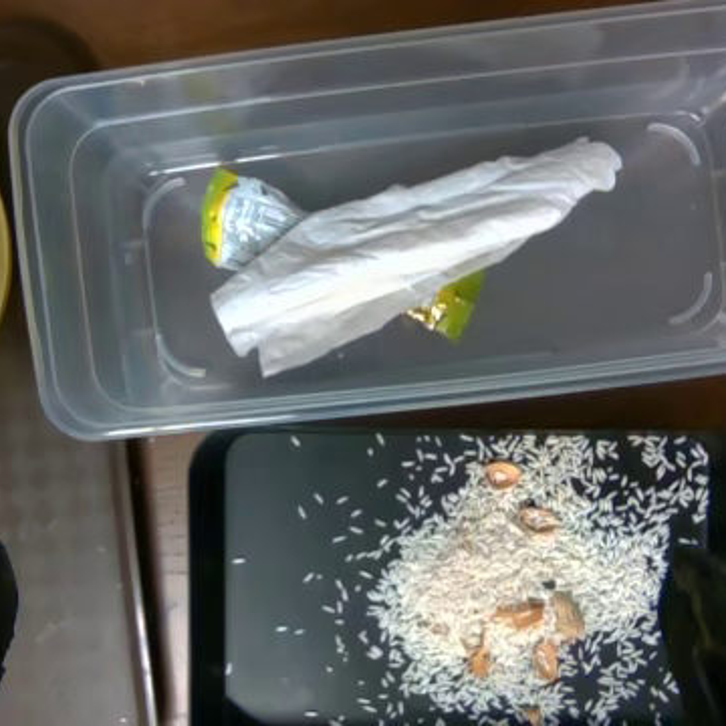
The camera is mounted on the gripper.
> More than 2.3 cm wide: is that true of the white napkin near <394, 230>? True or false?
true
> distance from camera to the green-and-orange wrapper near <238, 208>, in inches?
Approximately 12.2 in.
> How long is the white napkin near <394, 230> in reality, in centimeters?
Around 19.8 cm, longest side.
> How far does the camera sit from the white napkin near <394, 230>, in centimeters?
That's 29.6 cm.
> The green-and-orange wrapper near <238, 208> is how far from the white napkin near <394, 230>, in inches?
2.9 in or so.
